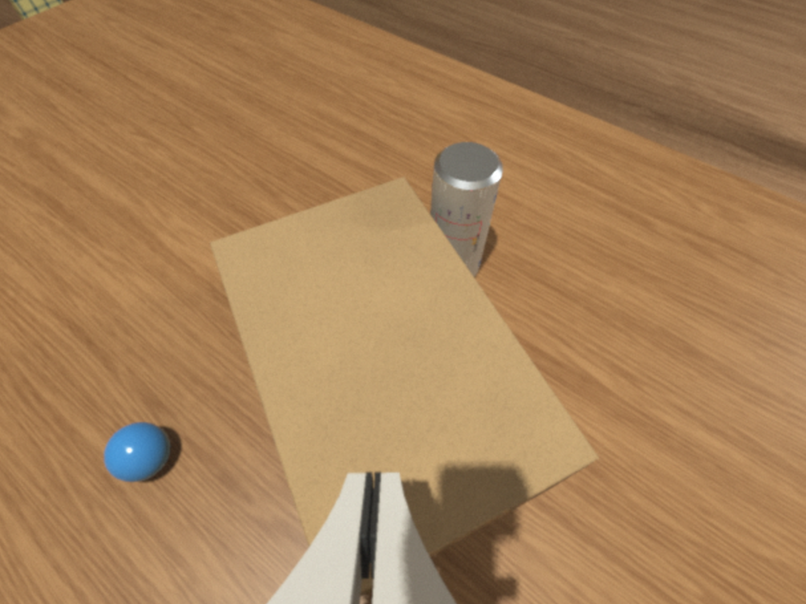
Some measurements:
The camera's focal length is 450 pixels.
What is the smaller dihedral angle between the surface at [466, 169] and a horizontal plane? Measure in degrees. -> Around 0 degrees.
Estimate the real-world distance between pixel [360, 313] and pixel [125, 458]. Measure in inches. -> Around 8 in.
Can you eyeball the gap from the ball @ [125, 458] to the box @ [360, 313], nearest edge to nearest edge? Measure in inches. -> Around 3 in.
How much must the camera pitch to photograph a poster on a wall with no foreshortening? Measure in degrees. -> Around 58 degrees.
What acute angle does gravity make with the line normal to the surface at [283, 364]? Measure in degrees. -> Around 0 degrees.
